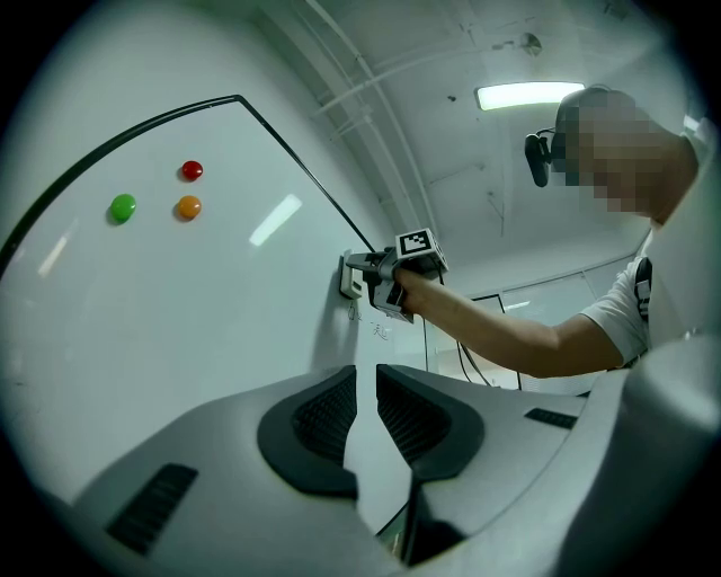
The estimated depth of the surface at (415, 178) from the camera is six feet.
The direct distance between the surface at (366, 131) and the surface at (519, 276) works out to eight feet.
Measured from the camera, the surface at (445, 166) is six feet away.
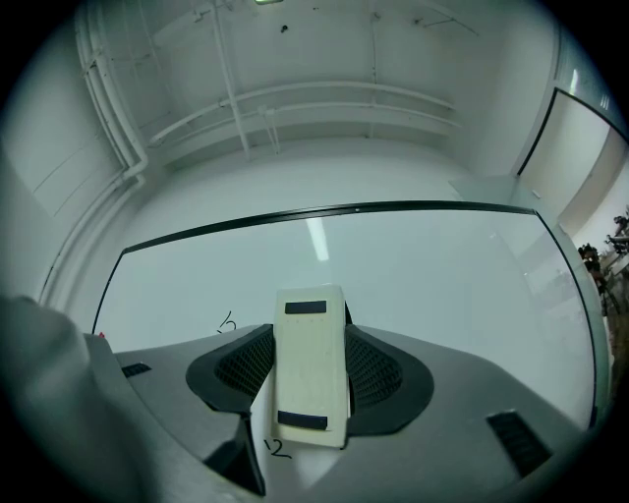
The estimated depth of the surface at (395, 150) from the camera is four feet.
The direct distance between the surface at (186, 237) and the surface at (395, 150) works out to six feet.
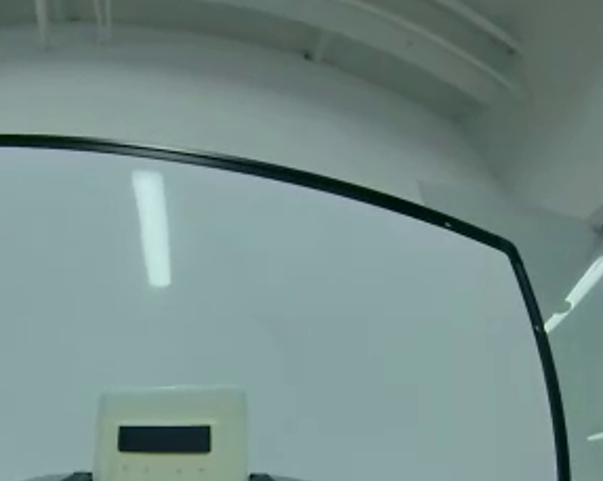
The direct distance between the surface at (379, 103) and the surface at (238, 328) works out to six feet.
